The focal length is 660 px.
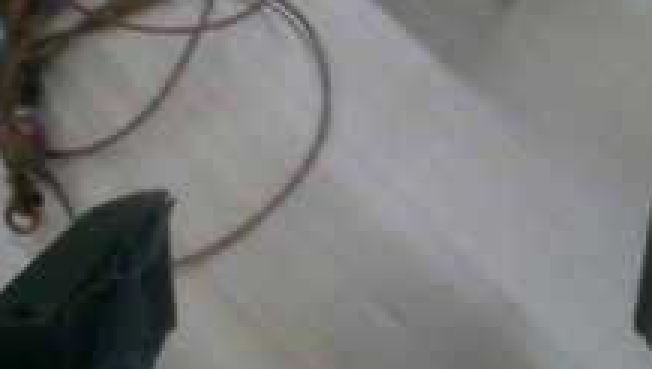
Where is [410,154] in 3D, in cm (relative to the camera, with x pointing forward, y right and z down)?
(14.5, 1.9, -0.7)

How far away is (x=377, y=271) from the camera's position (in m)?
0.138

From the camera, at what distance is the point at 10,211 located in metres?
0.142

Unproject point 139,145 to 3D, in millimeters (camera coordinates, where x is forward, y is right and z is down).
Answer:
(147, -42, -9)

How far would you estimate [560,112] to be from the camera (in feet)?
0.483

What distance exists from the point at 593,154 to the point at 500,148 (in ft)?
0.069

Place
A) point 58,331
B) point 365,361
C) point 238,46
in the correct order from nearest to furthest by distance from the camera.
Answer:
point 58,331 → point 365,361 → point 238,46

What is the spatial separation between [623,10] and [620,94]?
2.2 cm

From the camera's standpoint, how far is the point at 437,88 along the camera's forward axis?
14.9 cm

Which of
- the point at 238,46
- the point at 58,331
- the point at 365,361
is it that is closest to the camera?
the point at 58,331

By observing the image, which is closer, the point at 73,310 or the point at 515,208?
the point at 73,310

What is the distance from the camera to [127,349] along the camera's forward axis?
7.9 centimetres

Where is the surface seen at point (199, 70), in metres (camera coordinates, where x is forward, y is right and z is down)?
(0.152, -0.029, -0.026)

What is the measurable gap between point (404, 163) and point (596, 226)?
0.044 m

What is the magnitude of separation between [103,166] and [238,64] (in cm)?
3.8

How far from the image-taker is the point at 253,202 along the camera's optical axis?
0.469ft

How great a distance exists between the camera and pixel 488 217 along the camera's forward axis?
141 mm

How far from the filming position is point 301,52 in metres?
0.153

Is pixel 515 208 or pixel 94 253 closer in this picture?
pixel 94 253

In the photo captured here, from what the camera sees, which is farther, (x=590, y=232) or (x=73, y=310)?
(x=590, y=232)

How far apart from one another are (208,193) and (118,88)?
0.034 meters

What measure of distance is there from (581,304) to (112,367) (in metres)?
0.099

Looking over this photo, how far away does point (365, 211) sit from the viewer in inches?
5.58
